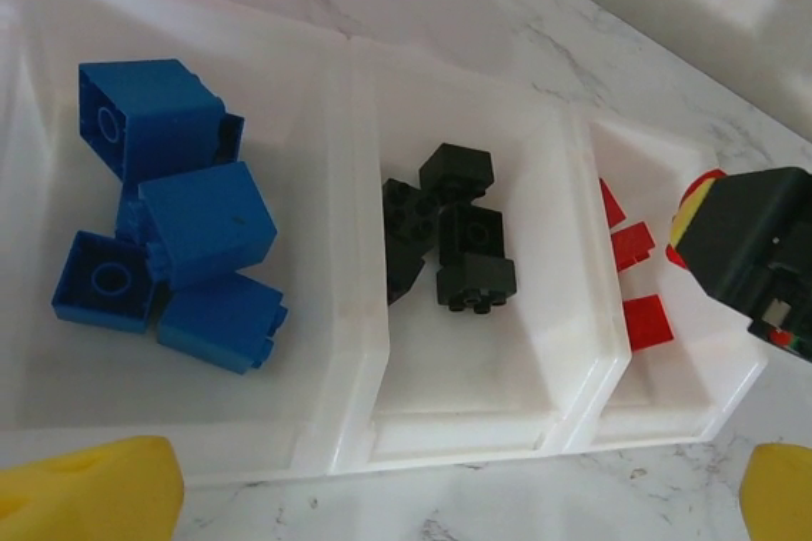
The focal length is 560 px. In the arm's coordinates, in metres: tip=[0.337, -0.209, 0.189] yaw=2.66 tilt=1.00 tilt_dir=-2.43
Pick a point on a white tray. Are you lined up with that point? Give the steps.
White tray: at (357, 270)
Spot straight below the gripper: (251, 496)
Gap right in the image ≈ 0.011 m
Gap up in the image ≈ 0.078 m
Image right, in the arm's axes = (cos(yaw), sin(yaw)) = (cos(2.66), sin(2.66)) = (-0.886, 0.463)
Image up, in the arm's axes = (-sin(yaw), cos(yaw)) = (-0.463, -0.886)
Move = gap right × image right + gap up × image up = 0.011 × (-0.886, 0.463) + 0.078 × (-0.463, -0.886) = (-0.046, -0.064) m
Target = tip + move = (0.337, -0.209) + (-0.046, -0.064) = (0.291, -0.273) m
Length of the move = √((-0.046)² + (-0.064)²) = 0.079 m
Lined up (within 0.02 m)? 0.079 ≥ 0.02, so no
